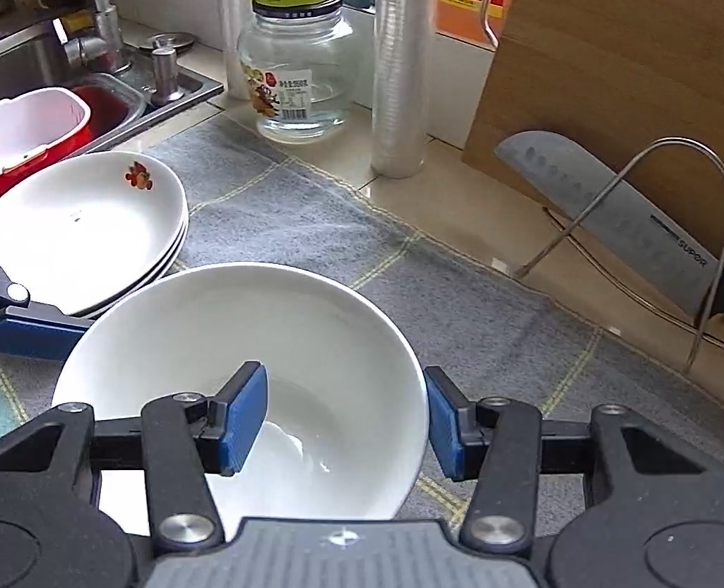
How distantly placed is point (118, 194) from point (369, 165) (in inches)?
8.79

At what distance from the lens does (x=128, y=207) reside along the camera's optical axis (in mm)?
390

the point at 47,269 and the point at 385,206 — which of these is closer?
the point at 47,269

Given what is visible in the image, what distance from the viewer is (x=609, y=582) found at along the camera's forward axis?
0.05m

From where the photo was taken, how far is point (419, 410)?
133 millimetres

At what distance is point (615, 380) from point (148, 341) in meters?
0.28

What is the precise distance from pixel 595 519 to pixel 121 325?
0.457ft

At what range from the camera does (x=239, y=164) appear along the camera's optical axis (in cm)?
45.7

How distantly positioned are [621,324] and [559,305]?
49 millimetres

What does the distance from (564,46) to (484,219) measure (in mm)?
161

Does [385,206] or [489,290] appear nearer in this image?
[489,290]

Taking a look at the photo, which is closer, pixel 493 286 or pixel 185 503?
pixel 185 503

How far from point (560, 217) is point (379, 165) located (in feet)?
0.57

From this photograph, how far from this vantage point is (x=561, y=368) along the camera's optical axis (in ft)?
1.05

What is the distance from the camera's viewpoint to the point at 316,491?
159 mm

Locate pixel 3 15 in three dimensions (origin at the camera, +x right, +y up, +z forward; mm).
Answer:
(-844, 641, 890)

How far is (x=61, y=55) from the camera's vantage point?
0.58 meters

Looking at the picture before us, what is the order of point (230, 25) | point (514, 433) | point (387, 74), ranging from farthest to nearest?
point (230, 25)
point (387, 74)
point (514, 433)

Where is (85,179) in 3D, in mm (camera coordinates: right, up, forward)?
(-233, 94, 393)

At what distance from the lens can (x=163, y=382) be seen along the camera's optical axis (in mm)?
160

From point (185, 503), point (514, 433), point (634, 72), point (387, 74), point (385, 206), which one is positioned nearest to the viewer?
point (185, 503)

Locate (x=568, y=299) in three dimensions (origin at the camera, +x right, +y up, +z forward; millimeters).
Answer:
(149, -6, 359)

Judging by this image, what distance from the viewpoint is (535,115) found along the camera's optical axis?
0.33 metres
